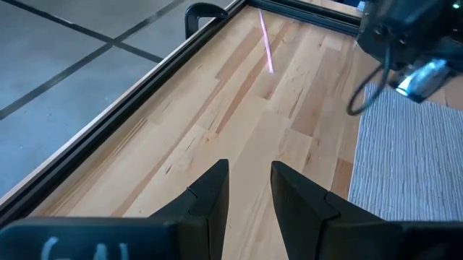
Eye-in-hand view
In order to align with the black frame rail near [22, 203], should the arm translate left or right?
Left.

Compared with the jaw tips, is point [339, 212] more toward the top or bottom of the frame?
Bottom.

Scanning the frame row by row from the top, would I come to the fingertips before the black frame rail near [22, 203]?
Yes.

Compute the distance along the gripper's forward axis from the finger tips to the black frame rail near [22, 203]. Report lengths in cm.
11.8 cm.

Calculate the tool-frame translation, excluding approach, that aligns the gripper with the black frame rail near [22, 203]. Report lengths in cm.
24.6 cm to the left and 10.8 cm down.

